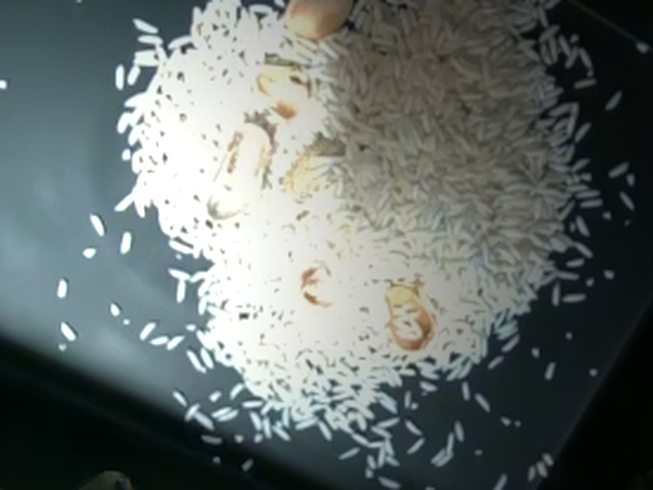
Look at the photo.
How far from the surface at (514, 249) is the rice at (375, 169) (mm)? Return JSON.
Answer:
{"estimate_mm": 47}
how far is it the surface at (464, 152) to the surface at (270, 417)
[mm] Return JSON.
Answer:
{"estimate_mm": 96}
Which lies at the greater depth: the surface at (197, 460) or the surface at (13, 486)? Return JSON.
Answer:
{"estimate": "surface at (197, 460)"}
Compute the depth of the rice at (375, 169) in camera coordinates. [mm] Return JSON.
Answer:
{"estimate_mm": 212}
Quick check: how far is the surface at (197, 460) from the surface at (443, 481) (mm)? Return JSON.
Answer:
{"estimate_mm": 74}
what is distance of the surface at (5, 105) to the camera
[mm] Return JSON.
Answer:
{"estimate_mm": 211}
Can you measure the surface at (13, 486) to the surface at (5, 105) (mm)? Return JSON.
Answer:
{"estimate_mm": 98}
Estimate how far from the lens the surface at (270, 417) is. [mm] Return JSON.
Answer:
{"estimate_mm": 229}
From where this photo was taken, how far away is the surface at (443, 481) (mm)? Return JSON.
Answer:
{"estimate_mm": 234}
